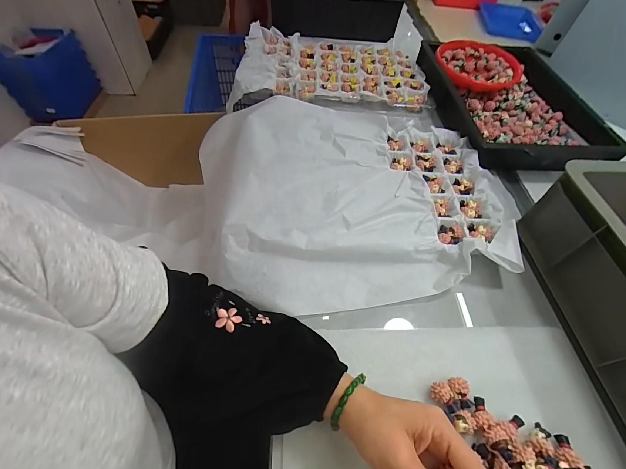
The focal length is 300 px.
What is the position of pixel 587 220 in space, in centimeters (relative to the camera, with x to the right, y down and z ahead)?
(31.9, -1.6, 34.5)

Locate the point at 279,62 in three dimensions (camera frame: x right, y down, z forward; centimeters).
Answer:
(-7.6, -39.0, 67.3)

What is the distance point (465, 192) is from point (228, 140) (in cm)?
41.5

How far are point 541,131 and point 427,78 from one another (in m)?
0.257

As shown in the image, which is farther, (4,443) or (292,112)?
(292,112)

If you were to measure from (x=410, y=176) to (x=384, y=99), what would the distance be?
23.2cm

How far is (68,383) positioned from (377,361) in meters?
0.271

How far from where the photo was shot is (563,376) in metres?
0.332

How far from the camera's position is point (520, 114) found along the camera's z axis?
0.630 metres

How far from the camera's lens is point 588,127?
0.638 m

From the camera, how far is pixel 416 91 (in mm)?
646

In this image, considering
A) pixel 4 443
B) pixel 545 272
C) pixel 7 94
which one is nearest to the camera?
pixel 4 443

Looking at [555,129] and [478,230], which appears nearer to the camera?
[478,230]

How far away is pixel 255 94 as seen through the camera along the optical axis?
1.946 ft

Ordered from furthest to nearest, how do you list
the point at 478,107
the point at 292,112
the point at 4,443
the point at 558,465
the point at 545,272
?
the point at 478,107
the point at 292,112
the point at 545,272
the point at 558,465
the point at 4,443

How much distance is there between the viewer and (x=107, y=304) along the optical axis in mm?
222

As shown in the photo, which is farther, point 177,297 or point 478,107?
point 478,107

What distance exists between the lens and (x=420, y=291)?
14.81 inches

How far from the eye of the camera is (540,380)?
0.329 meters

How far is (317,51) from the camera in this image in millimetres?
718

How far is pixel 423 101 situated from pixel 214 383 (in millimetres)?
640

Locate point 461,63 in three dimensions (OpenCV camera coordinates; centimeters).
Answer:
(33.4, -38.4, 66.6)

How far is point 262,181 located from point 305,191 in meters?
0.065
